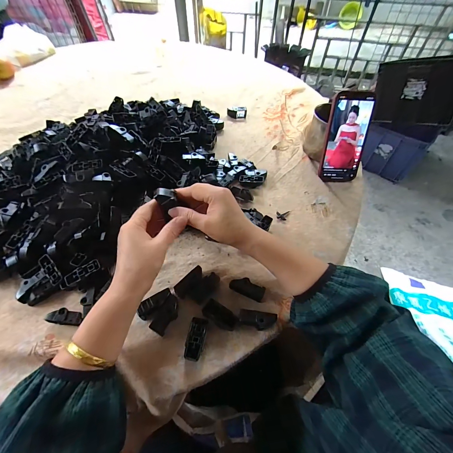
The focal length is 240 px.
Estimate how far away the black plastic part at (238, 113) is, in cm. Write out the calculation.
Edge pixels: (226, 113), (246, 112)
Physical size across the view ~ 5.1 cm
Size in pixels = sqrt((246 - 226)**2 + (113 - 112)**2) = 20 px
Distance from the camera = focal length * physical size / size in pixels = 240 * 5.1 / 20 = 61.2 cm
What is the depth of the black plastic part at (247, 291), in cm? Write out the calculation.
Edge pixels: (230, 281), (263, 297)
Physical size across the view ~ 5.3 cm
Size in pixels = sqrt((263 - 230)**2 + (297 - 281)**2) = 37 px
Distance from the camera = focal length * physical size / size in pixels = 240 * 5.3 / 37 = 34.4 cm
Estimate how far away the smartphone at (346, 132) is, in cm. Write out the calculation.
Edge pixels: (356, 90), (337, 181)
Physical size across the view ~ 17.6 cm
Size in pixels = sqrt((356 - 337)**2 + (181 - 90)**2) = 93 px
Distance from the camera = focal length * physical size / size in pixels = 240 * 17.6 / 93 = 45.4 cm
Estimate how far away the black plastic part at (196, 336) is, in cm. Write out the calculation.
Edge pixels: (200, 317), (190, 360)
Physical size across the view ~ 5.6 cm
Size in pixels = sqrt((200 - 190)**2 + (360 - 317)**2) = 44 px
Distance from the camera = focal length * physical size / size in pixels = 240 * 5.6 / 44 = 30.5 cm
